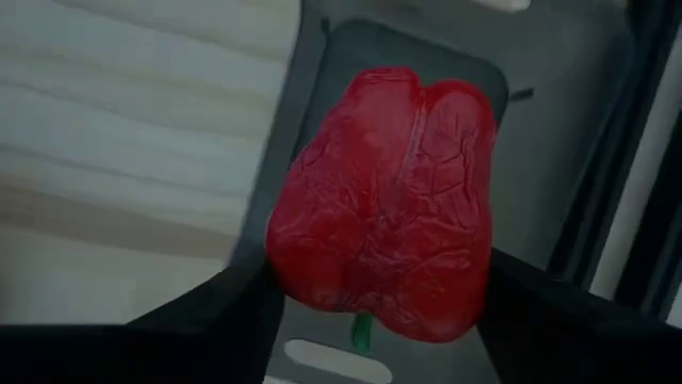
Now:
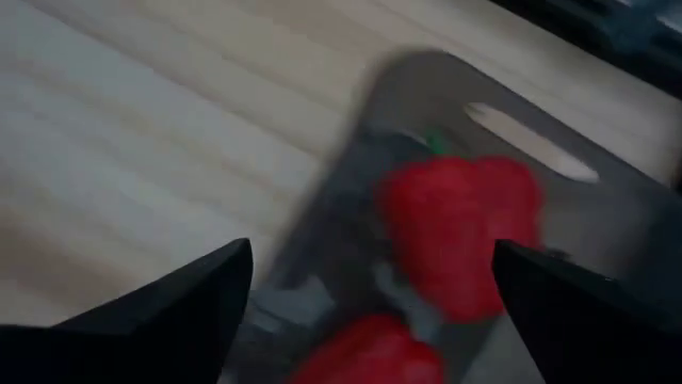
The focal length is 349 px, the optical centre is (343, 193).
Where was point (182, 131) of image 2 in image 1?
[157, 70]
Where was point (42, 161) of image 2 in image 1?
[46, 131]
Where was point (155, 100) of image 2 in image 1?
[123, 48]
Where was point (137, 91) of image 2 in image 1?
[104, 43]
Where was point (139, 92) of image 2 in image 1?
[106, 44]
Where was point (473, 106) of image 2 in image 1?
out of view
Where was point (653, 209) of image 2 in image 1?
[605, 29]
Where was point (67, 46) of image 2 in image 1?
[23, 16]
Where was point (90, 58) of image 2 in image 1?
[49, 22]
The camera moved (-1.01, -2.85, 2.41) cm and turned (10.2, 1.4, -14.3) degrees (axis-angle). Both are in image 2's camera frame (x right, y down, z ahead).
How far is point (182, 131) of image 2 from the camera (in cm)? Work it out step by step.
Same point in image 1: (157, 70)
Lens distortion: small
Corrected for the turn = (157, 70) rotated by (-10.2, -1.4, 14.3) degrees = (184, 94)
Disparity in y = 94 − 131 = -37 px
Pixels from centre = 94 − 193 = -99 px
Depth = (focal length × move down − pixels from centre × move ahead) ÷ disparity = (349 × (-2.85) − (-99) × 2.41) ÷ (-37) = (-994.65 − (-238.59)) ÷ (-37) = -756.06 ÷ (-37) = 20.4 cm
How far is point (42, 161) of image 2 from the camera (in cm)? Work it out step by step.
Same point in image 1: (46, 131)
Lens distortion: small
Corrected for the turn = (46, 131) rotated by (-10.2, -1.4, 14.3) degrees = (58, 121)
Disparity in y = 121 − 161 = -40 px
Pixels from centre = 121 − 193 = -72 px
Depth = (focal length × move down − pixels from centre × move ahead) ÷ disparity = (349 × (-2.85) − (-72) × 2.41) ÷ (-40) = (-994.65 − (-173.52)) ÷ (-40) = -821.13 ÷ (-40) = 20.5 cm
